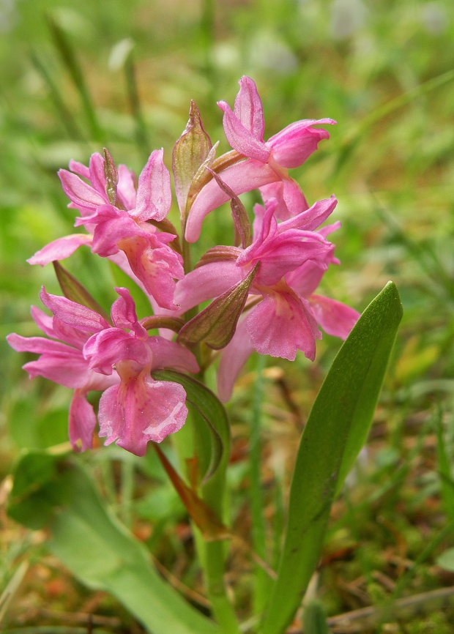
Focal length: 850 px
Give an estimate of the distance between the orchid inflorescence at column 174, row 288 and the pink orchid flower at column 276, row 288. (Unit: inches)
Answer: It comes to 0.5 inches.
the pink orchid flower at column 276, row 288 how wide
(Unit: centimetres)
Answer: Around 2.0 centimetres, I'd say.
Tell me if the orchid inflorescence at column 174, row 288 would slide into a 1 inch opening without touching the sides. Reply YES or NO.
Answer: NO
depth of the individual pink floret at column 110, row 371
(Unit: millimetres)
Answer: 100 millimetres or so.
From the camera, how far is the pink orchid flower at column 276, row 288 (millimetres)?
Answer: It's roughly 106 millimetres from the lens.
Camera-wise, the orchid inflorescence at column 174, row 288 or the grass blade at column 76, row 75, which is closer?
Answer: It looks like the orchid inflorescence is nearer.
